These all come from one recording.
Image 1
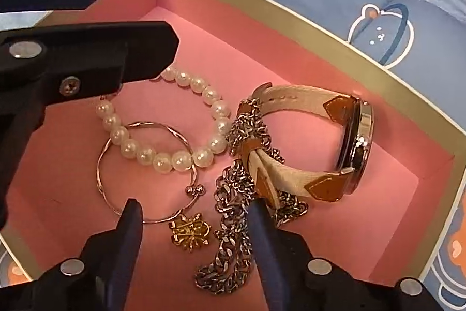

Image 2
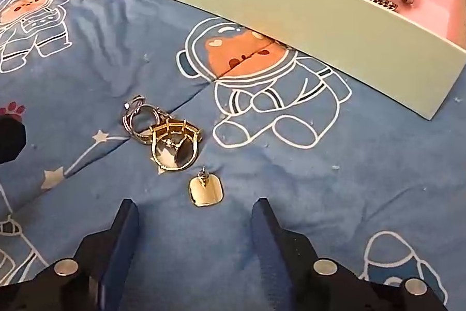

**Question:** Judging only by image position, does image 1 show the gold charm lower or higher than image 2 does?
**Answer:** lower

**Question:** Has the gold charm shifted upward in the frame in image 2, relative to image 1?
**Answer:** yes

